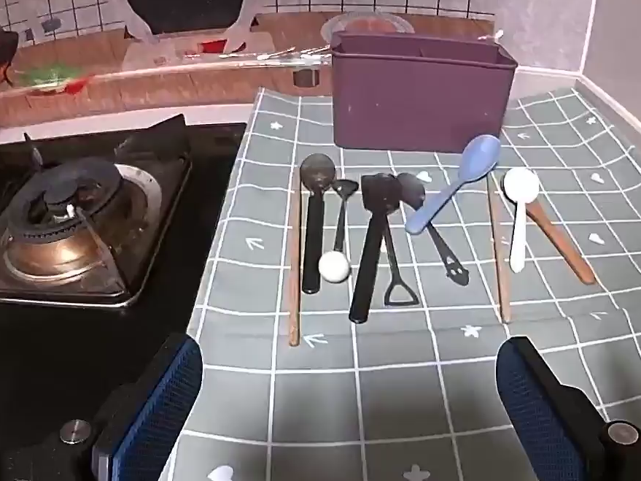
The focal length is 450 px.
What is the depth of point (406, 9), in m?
0.52
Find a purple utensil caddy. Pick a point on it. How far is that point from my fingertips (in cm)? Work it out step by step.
Where the fingertips would meet: at (347, 334), depth ≈ 13.1 cm
Purple utensil caddy: at (404, 91), depth ≈ 42.8 cm
Ahead = object depth - fingertip depth = 42.8 - 13.1 = 29.7 cm
Right of the fingertips ≈ 5.6 cm
Down from the fingertips ≈ -15.8 cm
Total distance = √(ahead² + right² + down²) = √(29.7² + 5.6² + (-15.8)²) = 34.1 cm
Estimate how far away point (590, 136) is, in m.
0.49
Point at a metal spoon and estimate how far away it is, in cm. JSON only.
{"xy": [412, 190], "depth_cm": 40.4}
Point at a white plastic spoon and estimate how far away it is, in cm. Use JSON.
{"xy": [521, 187], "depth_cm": 39.7}
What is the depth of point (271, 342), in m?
0.27
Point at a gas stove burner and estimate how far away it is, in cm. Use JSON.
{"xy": [44, 209], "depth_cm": 33.0}
